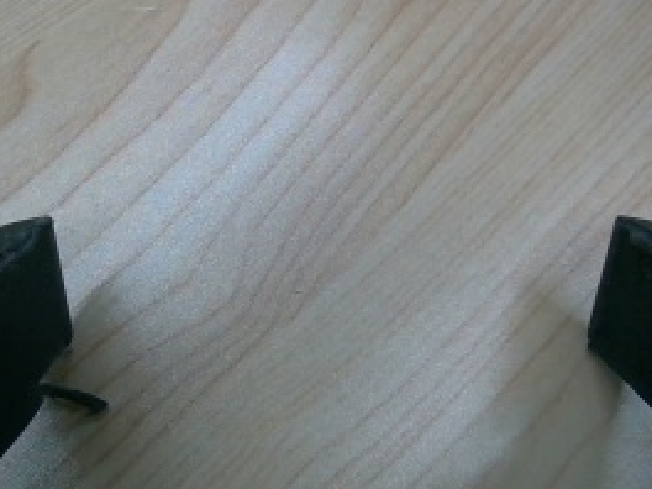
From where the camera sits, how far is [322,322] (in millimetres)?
96

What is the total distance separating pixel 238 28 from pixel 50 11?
44 millimetres

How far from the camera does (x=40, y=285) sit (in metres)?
0.07

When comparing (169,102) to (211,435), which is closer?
(211,435)

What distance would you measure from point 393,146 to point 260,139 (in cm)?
2.7

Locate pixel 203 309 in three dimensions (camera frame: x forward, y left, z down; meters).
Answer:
(0.095, 0.022, 0.012)

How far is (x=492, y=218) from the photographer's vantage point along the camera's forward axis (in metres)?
0.11

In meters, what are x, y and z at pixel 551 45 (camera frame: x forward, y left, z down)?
(0.125, -0.051, -0.045)

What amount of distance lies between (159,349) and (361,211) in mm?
46

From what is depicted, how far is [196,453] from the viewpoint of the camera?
0.281 feet

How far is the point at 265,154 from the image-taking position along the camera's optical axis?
0.357ft

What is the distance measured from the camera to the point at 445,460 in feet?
0.29

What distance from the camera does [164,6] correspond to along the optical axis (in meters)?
0.12

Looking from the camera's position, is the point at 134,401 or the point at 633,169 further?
the point at 633,169

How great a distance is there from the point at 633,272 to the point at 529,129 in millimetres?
46

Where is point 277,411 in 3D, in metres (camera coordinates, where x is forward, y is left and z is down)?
(0.089, 0.008, 0.028)

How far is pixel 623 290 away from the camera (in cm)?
8.1

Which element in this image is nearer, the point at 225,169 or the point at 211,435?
the point at 211,435

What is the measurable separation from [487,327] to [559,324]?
0.51 inches

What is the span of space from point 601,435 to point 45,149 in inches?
4.57

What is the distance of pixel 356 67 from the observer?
0.390ft
